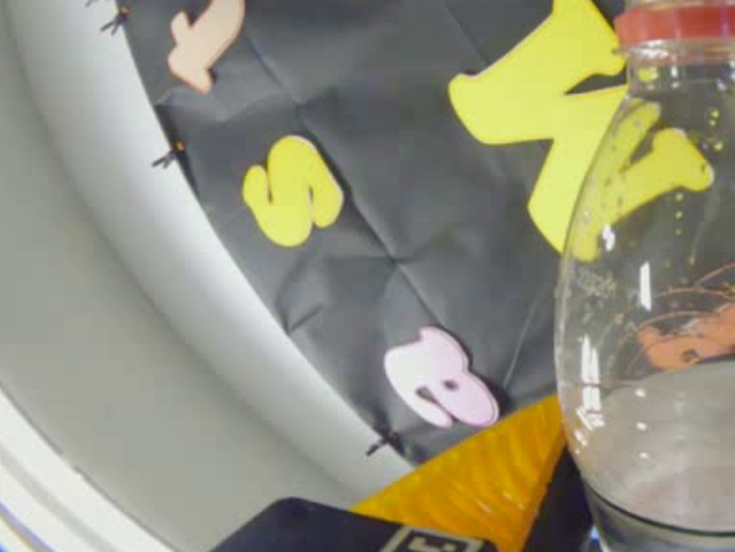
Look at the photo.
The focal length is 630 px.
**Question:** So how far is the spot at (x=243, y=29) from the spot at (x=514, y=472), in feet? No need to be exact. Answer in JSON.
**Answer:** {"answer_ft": 4}

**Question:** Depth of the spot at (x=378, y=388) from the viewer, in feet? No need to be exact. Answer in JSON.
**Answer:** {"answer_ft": 5}

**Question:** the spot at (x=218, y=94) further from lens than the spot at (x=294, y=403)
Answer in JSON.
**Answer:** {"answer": false}

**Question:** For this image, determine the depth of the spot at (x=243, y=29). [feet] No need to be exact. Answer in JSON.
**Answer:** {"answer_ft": 4}

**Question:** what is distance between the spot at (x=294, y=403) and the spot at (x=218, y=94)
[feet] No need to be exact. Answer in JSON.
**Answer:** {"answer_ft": 3}

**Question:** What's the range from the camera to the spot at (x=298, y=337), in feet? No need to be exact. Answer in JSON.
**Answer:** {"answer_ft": 5}

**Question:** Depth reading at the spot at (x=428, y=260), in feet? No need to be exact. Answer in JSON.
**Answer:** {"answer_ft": 4}

